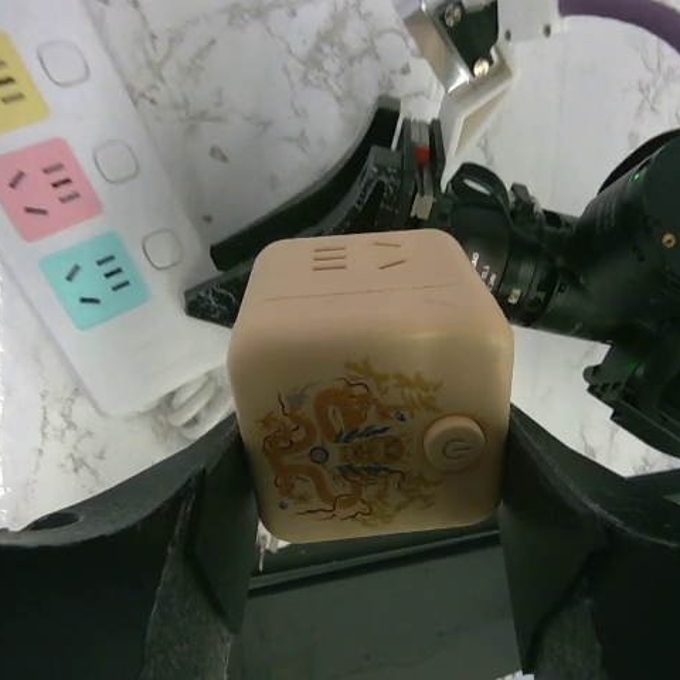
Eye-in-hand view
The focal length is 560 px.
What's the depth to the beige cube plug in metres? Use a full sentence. Seen from the camera, the beige cube plug lies at a depth of 0.102m.
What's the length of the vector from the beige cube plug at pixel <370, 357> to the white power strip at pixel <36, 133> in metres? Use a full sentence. The estimated distance from the white power strip at pixel <36, 133> to the beige cube plug at pixel <370, 357> is 0.231m.
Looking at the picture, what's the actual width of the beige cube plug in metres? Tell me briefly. The beige cube plug measures 0.053m across.
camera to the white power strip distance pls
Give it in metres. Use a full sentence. The white power strip has a depth from the camera of 0.245m.
